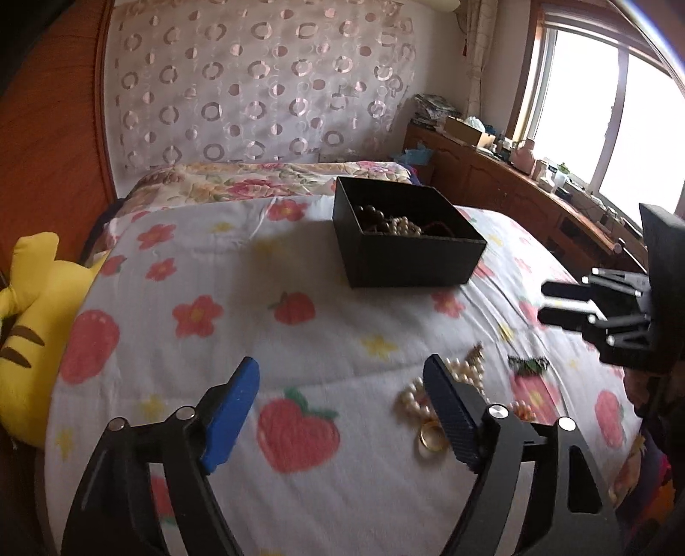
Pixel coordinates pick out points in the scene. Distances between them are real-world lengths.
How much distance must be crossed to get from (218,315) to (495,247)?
370mm

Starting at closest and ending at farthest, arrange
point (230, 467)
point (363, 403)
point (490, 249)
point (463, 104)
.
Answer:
point (230, 467) → point (363, 403) → point (490, 249) → point (463, 104)

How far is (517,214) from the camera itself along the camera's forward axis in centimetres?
121.0

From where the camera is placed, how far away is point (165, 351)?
157 mm

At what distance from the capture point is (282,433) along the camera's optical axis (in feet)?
0.442

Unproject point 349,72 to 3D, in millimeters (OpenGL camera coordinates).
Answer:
(55, 1618, -1450)

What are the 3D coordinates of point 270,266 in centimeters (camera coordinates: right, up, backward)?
(-6.7, 2.3, -23.9)

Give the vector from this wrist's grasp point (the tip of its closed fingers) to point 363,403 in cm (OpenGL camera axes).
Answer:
(1.4, -3.7, -2.6)

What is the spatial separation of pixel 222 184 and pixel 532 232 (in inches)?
61.31

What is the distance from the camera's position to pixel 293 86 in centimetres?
143.8

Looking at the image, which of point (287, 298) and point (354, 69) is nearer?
point (287, 298)

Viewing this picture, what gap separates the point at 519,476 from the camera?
11.7 cm

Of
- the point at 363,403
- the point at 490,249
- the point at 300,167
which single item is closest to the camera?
the point at 363,403

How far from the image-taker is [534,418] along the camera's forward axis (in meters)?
0.148

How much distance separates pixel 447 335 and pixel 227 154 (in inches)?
79.32

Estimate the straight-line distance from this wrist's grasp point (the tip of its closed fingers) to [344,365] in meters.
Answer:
0.048

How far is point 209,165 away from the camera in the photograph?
1068 millimetres

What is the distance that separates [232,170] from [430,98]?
1.778 metres

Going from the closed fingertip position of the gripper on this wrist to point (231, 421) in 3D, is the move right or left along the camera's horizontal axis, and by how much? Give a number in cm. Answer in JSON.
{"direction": "left", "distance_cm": 3.9}

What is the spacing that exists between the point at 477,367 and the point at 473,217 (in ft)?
1.063

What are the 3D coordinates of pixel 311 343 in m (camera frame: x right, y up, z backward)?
(-0.022, -0.038, -0.185)

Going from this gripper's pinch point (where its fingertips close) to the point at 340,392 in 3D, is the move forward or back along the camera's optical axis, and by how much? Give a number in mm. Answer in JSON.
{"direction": "forward", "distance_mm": 30}

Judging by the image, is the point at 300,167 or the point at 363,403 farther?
the point at 300,167

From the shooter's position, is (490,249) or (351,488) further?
(490,249)

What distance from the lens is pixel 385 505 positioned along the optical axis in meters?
0.109

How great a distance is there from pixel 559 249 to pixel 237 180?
1.597 metres

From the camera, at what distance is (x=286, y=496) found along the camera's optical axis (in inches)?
4.22
